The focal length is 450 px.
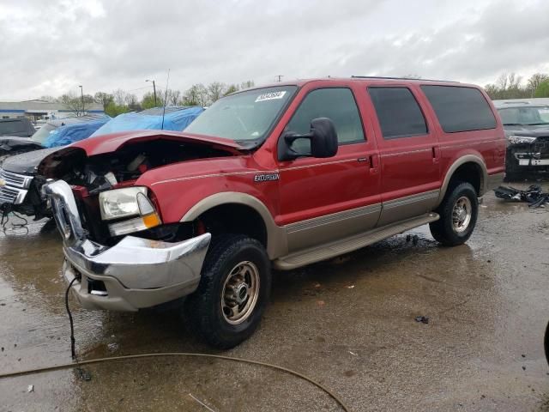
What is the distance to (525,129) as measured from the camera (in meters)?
11.2

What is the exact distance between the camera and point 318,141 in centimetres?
346

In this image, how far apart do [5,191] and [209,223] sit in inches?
181

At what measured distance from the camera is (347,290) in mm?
4496

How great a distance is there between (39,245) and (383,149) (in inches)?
192

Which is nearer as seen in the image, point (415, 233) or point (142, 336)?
point (142, 336)

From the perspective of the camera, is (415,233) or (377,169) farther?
(415,233)

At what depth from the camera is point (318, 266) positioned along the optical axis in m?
5.27

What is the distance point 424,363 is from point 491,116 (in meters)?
4.12

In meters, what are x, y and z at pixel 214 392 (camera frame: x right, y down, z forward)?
(-0.38, 1.17, 2.85)

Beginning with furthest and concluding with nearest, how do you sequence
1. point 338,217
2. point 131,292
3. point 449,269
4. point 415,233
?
point 415,233 → point 449,269 → point 338,217 → point 131,292

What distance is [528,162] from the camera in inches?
415

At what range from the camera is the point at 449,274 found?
488cm

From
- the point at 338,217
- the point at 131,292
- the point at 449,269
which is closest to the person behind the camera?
the point at 131,292

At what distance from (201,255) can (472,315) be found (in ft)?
7.94

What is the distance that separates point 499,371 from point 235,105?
3.17m

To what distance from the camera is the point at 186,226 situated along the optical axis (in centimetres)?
322

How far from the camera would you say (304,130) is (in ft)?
13.0

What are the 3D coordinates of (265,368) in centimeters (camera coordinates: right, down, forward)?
(-6, 112, 312)

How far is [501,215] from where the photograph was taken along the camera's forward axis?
773cm

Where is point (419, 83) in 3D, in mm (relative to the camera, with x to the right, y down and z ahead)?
(1688, -1427, 5297)

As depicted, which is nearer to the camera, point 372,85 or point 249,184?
point 249,184

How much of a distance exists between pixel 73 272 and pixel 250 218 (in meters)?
1.37
